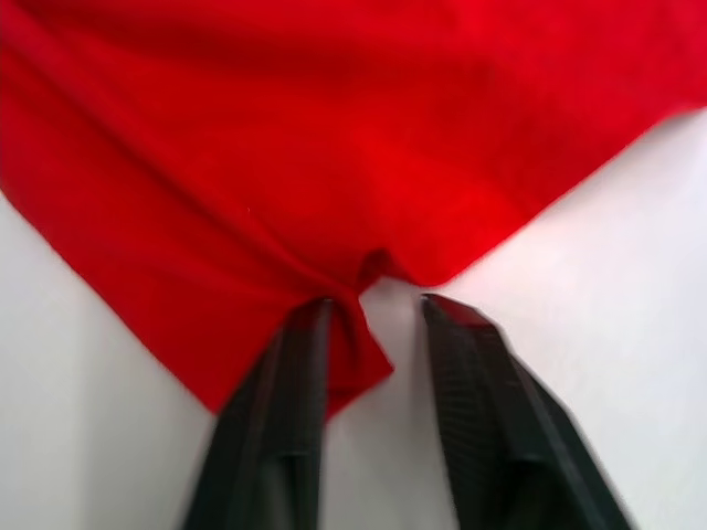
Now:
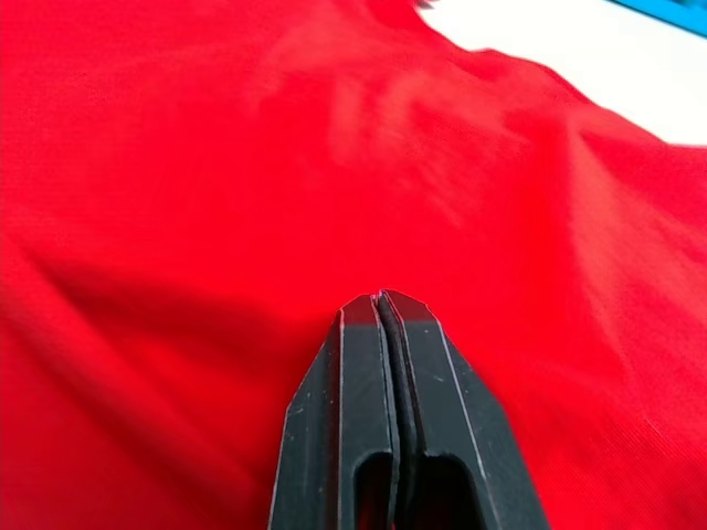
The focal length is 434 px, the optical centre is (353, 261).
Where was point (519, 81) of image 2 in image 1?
out of view
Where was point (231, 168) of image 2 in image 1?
out of view
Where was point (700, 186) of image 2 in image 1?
out of view
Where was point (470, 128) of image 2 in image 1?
out of view
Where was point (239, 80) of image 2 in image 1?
out of view
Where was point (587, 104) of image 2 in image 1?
out of view
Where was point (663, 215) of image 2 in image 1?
out of view
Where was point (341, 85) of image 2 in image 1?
out of view
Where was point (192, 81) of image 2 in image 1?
out of view
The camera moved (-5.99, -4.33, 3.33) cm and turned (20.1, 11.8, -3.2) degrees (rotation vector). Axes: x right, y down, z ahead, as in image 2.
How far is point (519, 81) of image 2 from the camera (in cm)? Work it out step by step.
In image 1: out of view, so can't triangulate
Estimated depth: about 19.4 cm
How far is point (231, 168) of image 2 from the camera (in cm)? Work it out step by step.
In image 1: out of view, so can't triangulate
Estimated depth: about 12.6 cm
